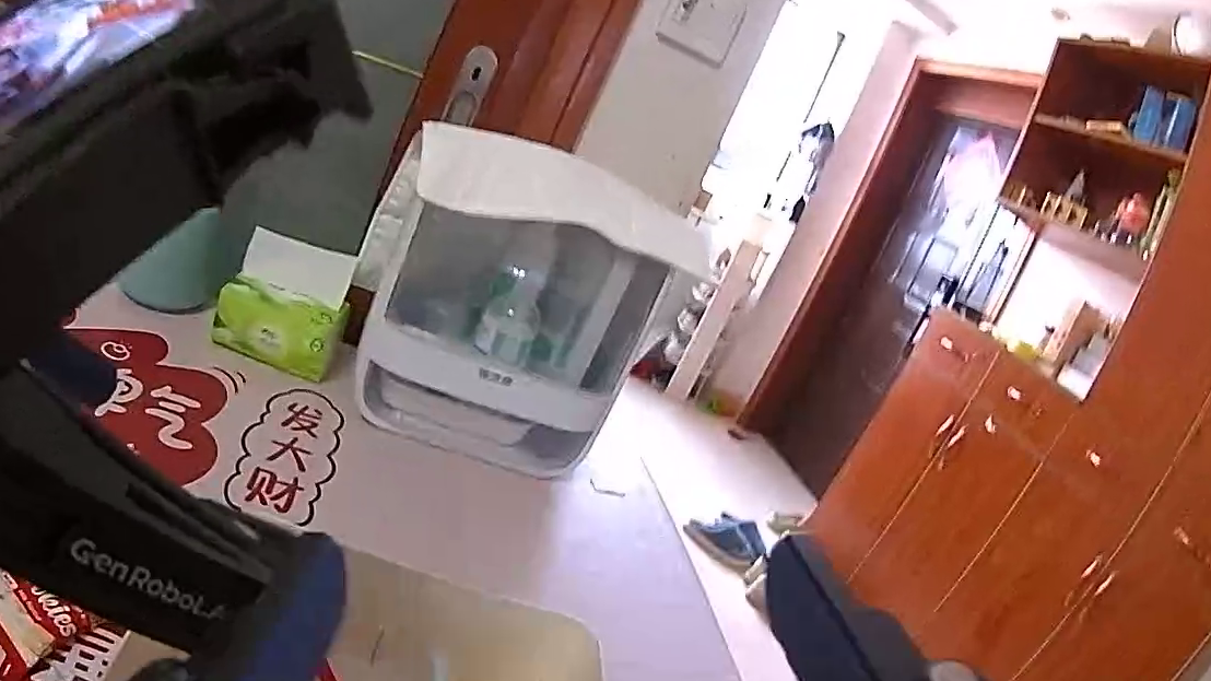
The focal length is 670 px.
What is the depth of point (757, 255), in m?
3.225
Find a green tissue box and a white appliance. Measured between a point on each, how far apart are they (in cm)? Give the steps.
Green tissue box: at (289, 331), depth: about 64.2 cm
White appliance: at (519, 272), depth: about 61.2 cm
Offset across the image: about 24.3 cm
Depth offset = 64.2 - 61.2 = 3.0 cm
Total distance = sqrt(offset across the image^2 + depth offset^2) = sqrt(24.3^2 + 3.0^2) = 24.5 cm
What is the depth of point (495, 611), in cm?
37.7
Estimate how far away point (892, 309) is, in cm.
280.4
